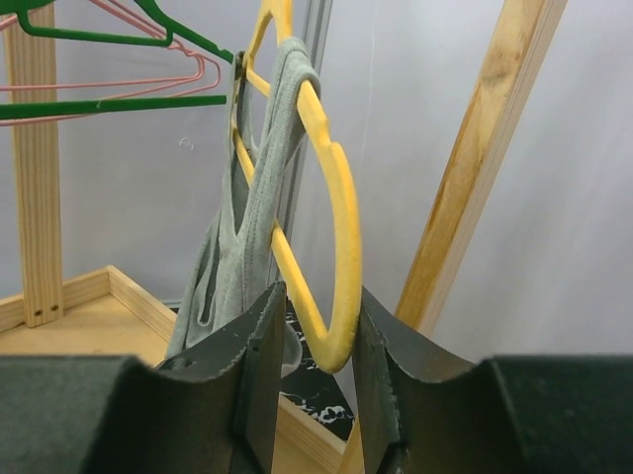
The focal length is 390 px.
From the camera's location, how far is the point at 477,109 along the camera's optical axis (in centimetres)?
17.4

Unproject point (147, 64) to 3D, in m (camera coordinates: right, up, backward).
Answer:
(-0.258, 0.264, -0.573)

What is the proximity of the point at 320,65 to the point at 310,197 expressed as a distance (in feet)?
0.718

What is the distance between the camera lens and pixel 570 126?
26.1 cm

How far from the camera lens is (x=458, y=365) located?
0.071 m

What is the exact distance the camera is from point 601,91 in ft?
0.795

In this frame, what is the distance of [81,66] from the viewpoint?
546 mm

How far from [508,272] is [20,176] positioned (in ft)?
1.863

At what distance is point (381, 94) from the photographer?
0.471 meters

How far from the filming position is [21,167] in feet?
1.574

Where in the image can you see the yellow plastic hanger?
(341, 197)

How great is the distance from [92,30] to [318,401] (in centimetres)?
61.2

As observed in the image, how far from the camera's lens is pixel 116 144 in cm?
60.9

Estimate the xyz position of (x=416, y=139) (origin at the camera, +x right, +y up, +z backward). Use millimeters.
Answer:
(102, 108, -409)

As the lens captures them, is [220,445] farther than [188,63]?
No

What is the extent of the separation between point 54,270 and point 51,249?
0.035m

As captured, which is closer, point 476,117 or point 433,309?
point 476,117

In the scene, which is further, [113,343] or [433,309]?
[113,343]
